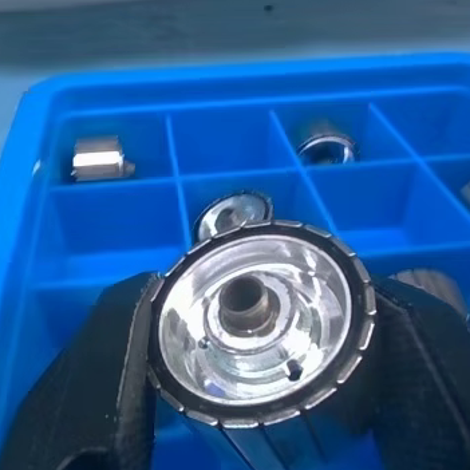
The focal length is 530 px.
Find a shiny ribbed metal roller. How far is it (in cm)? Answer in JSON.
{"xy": [263, 347], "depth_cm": 8.3}
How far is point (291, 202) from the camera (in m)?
0.22
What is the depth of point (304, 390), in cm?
7.6
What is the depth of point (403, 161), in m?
0.22
